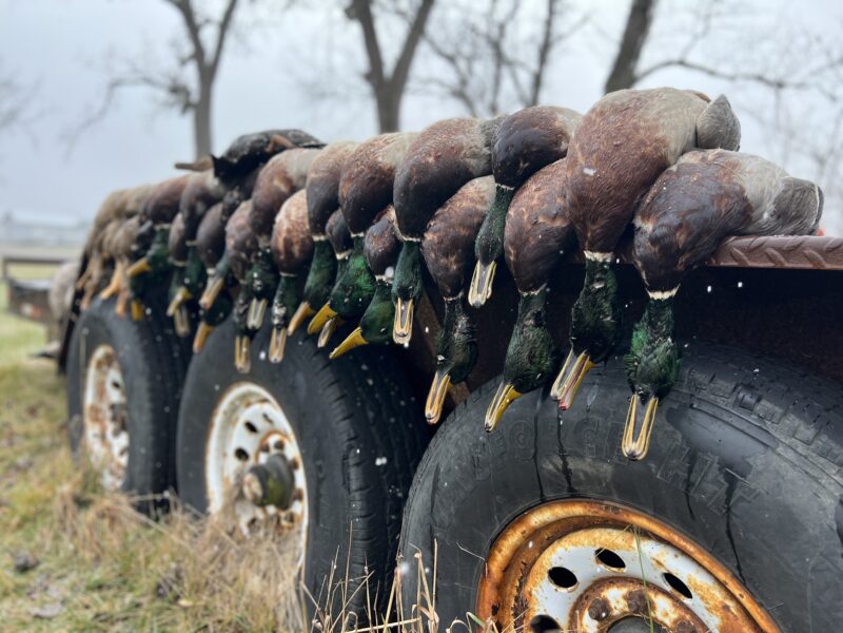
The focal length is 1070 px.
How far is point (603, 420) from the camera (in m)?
2.004
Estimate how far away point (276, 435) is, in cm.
298.9
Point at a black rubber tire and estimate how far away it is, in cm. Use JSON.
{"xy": [327, 442], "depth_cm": 263.0}
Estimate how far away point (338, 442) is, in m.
2.597
